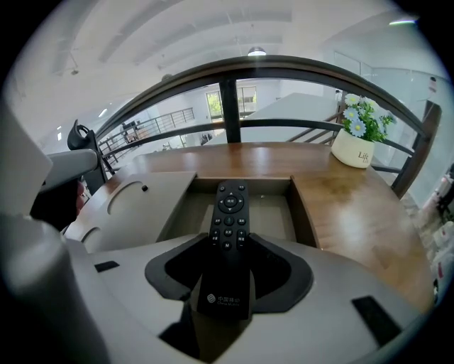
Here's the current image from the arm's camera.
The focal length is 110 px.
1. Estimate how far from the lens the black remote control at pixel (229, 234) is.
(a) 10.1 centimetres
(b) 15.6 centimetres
(a) 10.1 centimetres
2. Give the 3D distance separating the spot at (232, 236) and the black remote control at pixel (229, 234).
0.4 centimetres
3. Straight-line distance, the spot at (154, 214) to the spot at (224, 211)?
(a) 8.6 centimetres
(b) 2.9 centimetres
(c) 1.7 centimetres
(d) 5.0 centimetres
(a) 8.6 centimetres
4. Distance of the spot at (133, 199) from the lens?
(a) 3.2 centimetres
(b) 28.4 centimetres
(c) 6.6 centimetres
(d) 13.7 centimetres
(d) 13.7 centimetres
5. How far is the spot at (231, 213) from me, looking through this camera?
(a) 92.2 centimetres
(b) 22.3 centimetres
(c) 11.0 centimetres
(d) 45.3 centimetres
(c) 11.0 centimetres
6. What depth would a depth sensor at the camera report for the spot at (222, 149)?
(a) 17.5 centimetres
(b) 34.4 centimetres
(b) 34.4 centimetres
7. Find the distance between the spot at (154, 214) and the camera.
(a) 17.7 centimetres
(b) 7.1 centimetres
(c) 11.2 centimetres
(c) 11.2 centimetres
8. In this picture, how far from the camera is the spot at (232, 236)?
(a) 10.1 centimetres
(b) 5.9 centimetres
(a) 10.1 centimetres
